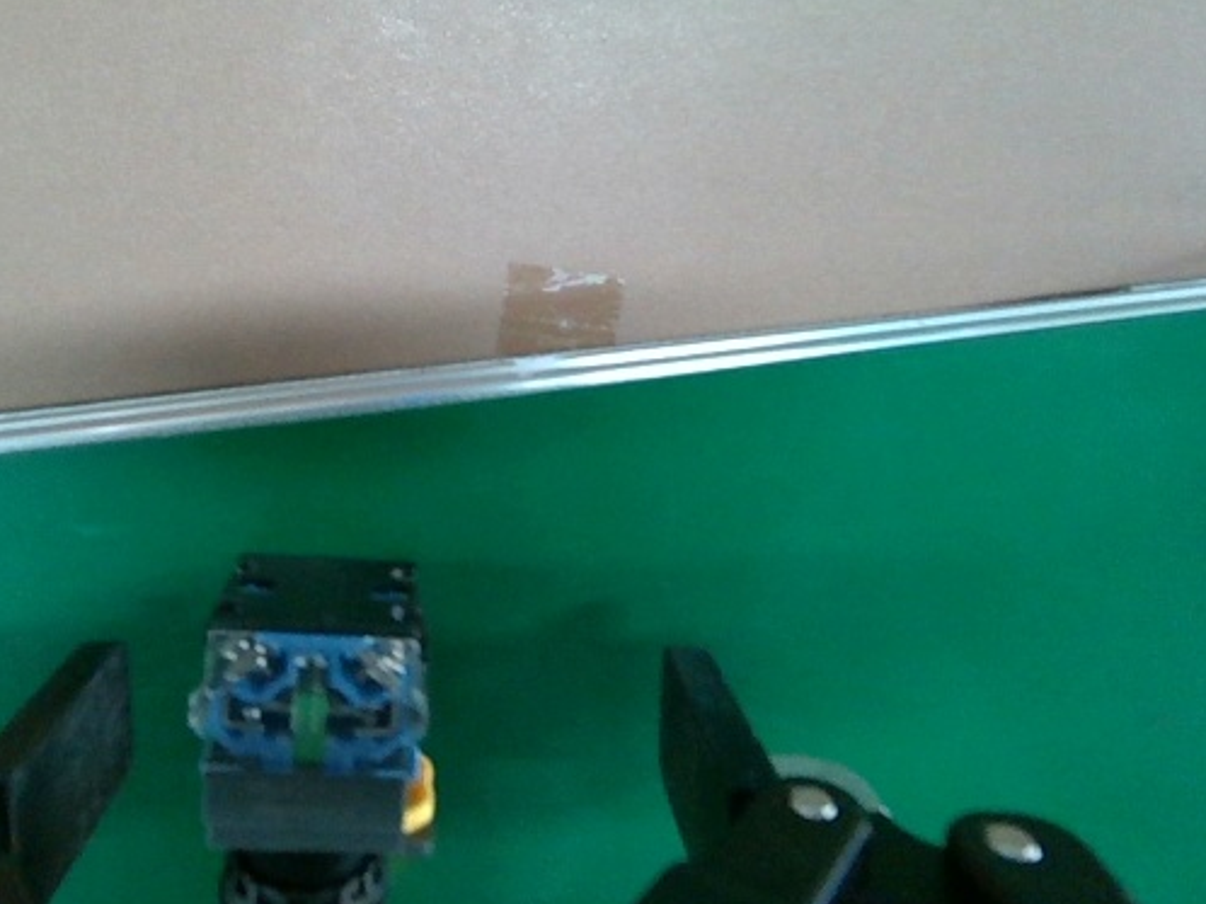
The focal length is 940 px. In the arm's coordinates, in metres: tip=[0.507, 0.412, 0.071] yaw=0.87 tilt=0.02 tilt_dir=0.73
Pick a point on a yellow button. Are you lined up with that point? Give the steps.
Yellow button: pixel (420, 798)
Spot straight below the gripper: (404, 675)
Offset right in the image ~ 0.003 m
Offset up in the image ~ -0.008 m
Image right, in the arm's axes = (cos(yaw), sin(yaw)) = (cos(0.87), sin(0.87)) = (0.645, 0.764)
Image up, in the arm's axes = (-sin(yaw), cos(yaw)) = (-0.764, 0.645)
Move = offset right * image right + offset up * image up = 0.003 * (0.645, 0.764) + (-0.008) * (-0.764, 0.645) = (0.008, -0.003) m
Goal = tip + move = (0.507, 0.412) + (0.008, -0.003) = (0.515, 0.409) m
Distance to move = sqrt(0.008**2 + (-0.003)**2) = 0.009 m
Lined up (within 0.02 m)? 0.009 < 0.02, so yes
